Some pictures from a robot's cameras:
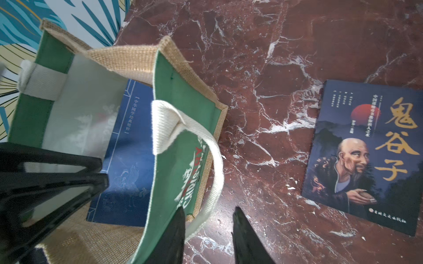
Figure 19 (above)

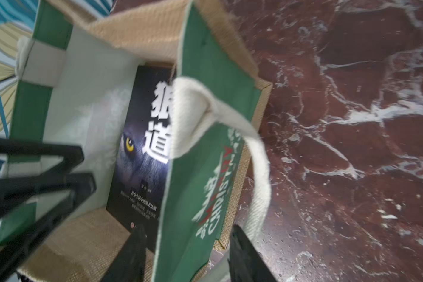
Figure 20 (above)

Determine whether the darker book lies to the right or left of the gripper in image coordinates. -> Left.
